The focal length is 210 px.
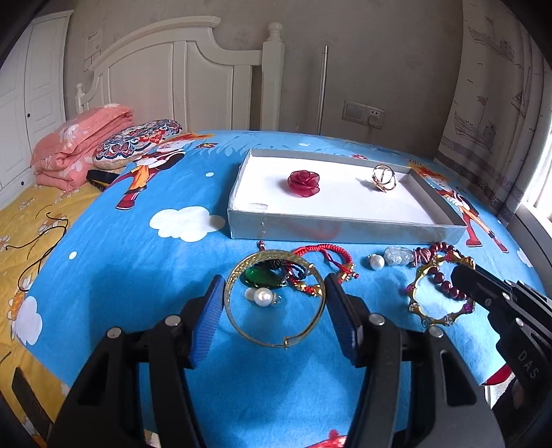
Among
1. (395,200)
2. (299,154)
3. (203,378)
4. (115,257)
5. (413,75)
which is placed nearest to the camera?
(203,378)

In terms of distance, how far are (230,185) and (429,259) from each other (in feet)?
0.862

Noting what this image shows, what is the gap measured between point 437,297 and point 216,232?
0.750 feet

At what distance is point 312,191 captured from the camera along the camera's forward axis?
0.261 m

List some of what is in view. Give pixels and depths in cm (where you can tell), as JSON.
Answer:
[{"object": "gold bangle", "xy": [274, 298]}, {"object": "box", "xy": [345, 231], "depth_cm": 19.2}, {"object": "gold ring", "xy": [384, 177]}]

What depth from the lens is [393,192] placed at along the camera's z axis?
0.981 ft

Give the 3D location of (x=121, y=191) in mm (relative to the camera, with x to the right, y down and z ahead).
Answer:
(-241, -56, 267)

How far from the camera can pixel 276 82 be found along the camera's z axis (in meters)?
0.685

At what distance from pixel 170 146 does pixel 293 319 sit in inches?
16.66

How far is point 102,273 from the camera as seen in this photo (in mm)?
150

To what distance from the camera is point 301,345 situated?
0.126 meters

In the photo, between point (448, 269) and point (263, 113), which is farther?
point (263, 113)

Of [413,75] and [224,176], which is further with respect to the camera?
[413,75]

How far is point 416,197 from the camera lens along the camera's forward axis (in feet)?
0.963

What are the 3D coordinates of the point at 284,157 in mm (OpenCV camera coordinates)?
(14, -108, 319)

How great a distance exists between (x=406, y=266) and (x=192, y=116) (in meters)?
1.014

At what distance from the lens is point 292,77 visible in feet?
2.331

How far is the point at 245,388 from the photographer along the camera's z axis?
0.328 ft
